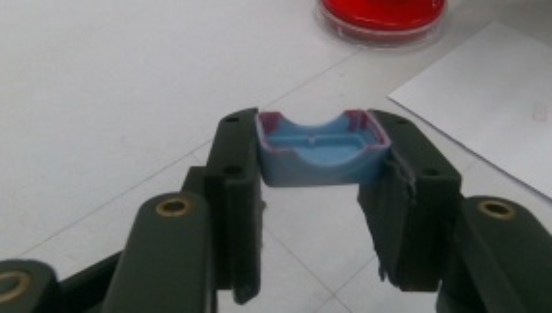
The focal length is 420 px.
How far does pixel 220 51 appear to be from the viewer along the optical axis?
0.247 metres

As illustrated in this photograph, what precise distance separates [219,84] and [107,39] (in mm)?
81

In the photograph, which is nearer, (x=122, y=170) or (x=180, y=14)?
(x=122, y=170)

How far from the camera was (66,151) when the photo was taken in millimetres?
198

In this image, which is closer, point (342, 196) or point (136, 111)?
point (342, 196)

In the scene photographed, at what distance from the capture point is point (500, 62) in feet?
0.785

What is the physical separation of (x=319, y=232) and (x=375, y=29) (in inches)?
5.15

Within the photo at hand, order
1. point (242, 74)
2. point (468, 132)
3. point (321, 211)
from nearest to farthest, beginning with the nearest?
1. point (321, 211)
2. point (468, 132)
3. point (242, 74)

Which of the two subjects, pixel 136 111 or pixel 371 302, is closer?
pixel 371 302

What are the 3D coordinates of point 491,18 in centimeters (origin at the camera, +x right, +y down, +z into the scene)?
(13.7, -8.7, 26.9)

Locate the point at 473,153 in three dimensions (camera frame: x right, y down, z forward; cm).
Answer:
(9.3, -0.1, 19.6)

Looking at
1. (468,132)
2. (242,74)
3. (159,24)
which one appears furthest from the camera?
(159,24)

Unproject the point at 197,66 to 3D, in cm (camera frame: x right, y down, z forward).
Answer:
(-4.3, -5.0, 23.9)

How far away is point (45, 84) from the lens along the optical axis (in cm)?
22.9

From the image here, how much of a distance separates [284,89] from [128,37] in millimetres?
104

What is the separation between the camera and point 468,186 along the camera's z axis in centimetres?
18.3

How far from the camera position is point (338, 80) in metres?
0.230

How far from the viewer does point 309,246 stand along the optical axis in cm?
16.4

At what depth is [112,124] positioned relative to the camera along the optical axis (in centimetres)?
20.9

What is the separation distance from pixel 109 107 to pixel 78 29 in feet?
0.251

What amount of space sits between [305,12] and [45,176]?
0.590 feet

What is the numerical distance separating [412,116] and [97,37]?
188 millimetres

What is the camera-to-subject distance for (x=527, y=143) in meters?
0.198
